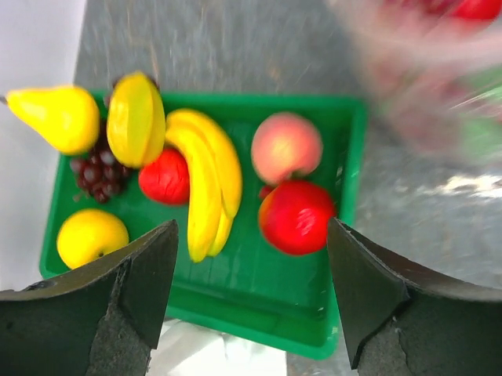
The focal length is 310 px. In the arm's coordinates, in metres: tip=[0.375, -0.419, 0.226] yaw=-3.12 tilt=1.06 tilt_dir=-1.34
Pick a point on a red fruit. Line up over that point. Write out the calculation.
Red fruit: at (295, 213)
Where the gripper would land: (307, 229)
Error right in the picture ≈ -0.010 m
Error up in the picture ≈ 0.015 m
Picture right, in the arm's axes = (cos(yaw), sin(yaw)) = (cos(-3.12), sin(-3.12)) = (-1.000, -0.022)
Picture up, in the arm's axes = (-sin(yaw), cos(yaw)) = (0.022, -1.000)
Move = error right × picture right + error up × picture up = -0.010 × (-1.000, -0.022) + 0.015 × (0.022, -1.000) = (0.010, -0.015) m
Target = tip + move = (0.375, -0.419) + (0.010, -0.015) = (0.385, -0.434) m
Length of the move = √(0.010² + (-0.015)²) = 0.018 m
Already lined up (within 0.02 m)? 0.018 < 0.02, so yes
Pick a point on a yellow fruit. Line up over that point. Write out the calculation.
Yellow fruit: at (91, 233)
Where the gripper would land: (307, 229)
Error right in the picture ≈ -0.255 m
Error up in the picture ≈ -0.002 m
Picture right, in the arm's axes = (cos(yaw), sin(yaw)) = (cos(-3.12), sin(-3.12)) = (-1.000, -0.022)
Picture up, in the arm's axes = (-sin(yaw), cos(yaw)) = (0.022, -1.000)
Move = error right × picture right + error up × picture up = -0.255 × (-1.000, -0.022) + (-0.002) × (0.022, -1.000) = (0.255, 0.008) m
Target = tip + move = (0.375, -0.419) + (0.255, 0.008) = (0.630, -0.411) m
Length of the move = √(0.255² + 0.008²) = 0.255 m
Already lined up (within 0.02 m)? 0.255 ≥ 0.02, so no
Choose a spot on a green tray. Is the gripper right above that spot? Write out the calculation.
Green tray: at (259, 294)
Where the gripper would land: (307, 229)
Error right in the picture ≈ -0.071 m
Error up in the picture ≈ -0.073 m
Picture right, in the arm's axes = (cos(yaw), sin(yaw)) = (cos(-3.12), sin(-3.12)) = (-1.000, -0.022)
Picture up, in the arm's axes = (-sin(yaw), cos(yaw)) = (0.022, -1.000)
Move = error right × picture right + error up × picture up = -0.071 × (-1.000, -0.022) + (-0.073) × (0.022, -1.000) = (0.069, 0.075) m
Target = tip + move = (0.375, -0.419) + (0.069, 0.075) = (0.444, -0.344) m
Length of the move = √(0.069² + 0.075²) = 0.102 m
Lined up (within 0.02 m)? 0.102 ≥ 0.02, so no
